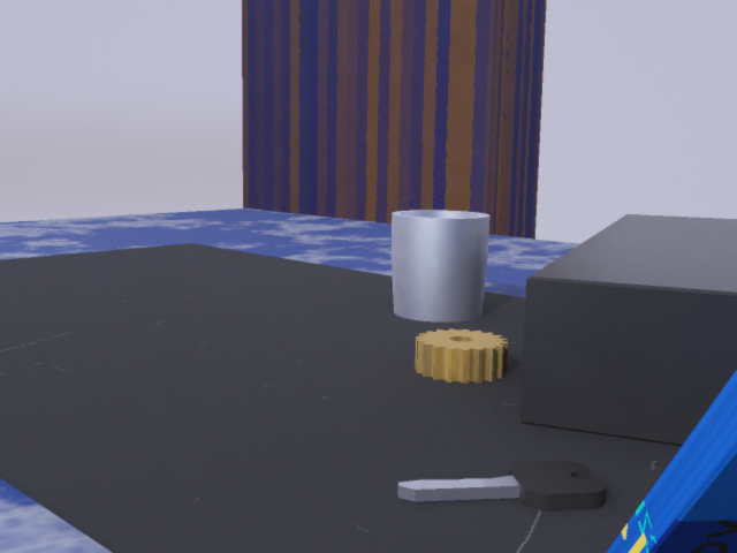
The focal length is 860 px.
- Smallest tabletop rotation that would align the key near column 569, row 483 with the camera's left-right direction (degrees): 7
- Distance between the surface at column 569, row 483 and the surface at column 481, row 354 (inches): 3.5
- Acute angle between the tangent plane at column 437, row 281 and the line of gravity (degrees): 3
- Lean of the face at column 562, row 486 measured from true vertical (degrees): 90
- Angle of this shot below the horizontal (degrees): 9
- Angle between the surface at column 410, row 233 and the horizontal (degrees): 89
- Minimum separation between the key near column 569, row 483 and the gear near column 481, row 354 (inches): 3.0
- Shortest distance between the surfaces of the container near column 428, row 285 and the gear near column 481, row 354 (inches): 2.4
